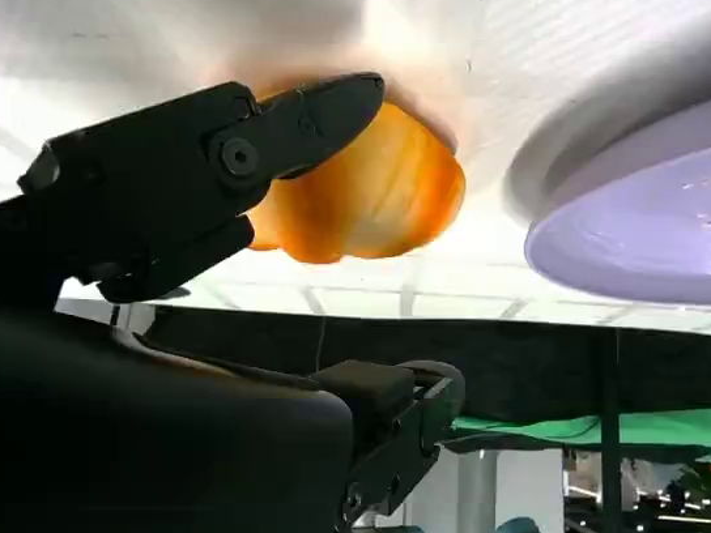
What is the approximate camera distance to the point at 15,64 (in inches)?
6.21

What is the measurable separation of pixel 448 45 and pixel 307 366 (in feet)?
2.152

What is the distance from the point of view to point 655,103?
0.146 meters

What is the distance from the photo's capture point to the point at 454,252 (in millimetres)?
297

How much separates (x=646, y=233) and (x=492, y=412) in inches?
22.67

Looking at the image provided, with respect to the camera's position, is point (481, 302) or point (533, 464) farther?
point (533, 464)

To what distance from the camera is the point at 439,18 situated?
0.124 metres

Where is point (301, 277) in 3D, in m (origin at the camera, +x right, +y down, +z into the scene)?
(-0.041, 0.009, 0.388)

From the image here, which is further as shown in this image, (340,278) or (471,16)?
(340,278)

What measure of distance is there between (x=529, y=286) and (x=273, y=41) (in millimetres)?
270

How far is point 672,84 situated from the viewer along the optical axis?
0.137 m

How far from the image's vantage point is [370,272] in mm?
358

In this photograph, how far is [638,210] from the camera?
0.210 metres

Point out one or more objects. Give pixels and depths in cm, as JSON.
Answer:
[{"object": "plate", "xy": [675, 221], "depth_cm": 21.5}]

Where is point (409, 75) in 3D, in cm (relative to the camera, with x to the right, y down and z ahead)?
(1.5, -5.4, 14.4)

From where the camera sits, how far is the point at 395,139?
0.144 metres

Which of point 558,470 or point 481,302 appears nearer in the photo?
point 481,302
